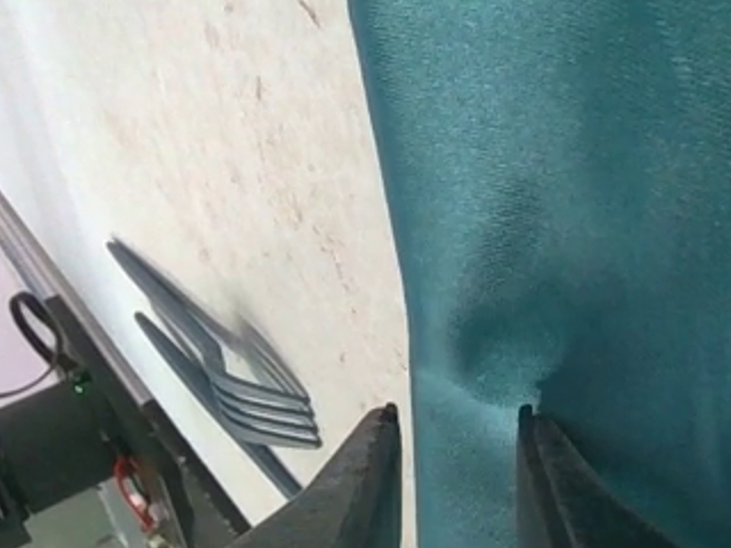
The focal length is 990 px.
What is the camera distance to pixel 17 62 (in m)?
0.44

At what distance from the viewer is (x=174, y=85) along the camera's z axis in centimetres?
26.1

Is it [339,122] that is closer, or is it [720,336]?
[720,336]

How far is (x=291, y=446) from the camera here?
280 mm

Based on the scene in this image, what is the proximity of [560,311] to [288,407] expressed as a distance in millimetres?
162

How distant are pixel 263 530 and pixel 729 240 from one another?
54mm

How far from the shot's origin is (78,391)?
561 millimetres

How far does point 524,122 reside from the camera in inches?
4.49

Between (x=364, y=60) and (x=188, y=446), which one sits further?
(x=188, y=446)

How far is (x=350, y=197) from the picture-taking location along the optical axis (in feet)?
0.63

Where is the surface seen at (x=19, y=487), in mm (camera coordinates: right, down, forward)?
(-182, 114, 540)

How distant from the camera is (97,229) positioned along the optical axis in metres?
0.44

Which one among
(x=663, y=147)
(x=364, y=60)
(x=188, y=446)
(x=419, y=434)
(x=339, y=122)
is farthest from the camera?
(x=188, y=446)

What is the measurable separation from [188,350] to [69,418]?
0.703 feet

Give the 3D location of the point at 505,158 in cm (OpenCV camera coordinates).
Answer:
(1.7, -1.4, 11.9)

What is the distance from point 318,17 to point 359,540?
10.5cm

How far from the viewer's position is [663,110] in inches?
3.84

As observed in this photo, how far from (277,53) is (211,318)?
144 millimetres

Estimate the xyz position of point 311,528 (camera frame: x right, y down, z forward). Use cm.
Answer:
(-0.5, 2.5, 9.7)

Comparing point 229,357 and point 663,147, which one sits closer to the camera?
point 663,147

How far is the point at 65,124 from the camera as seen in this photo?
0.41 meters

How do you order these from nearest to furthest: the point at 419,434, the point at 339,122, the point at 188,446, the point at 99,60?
1. the point at 419,434
2. the point at 339,122
3. the point at 99,60
4. the point at 188,446

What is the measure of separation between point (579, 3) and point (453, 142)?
0.03 metres
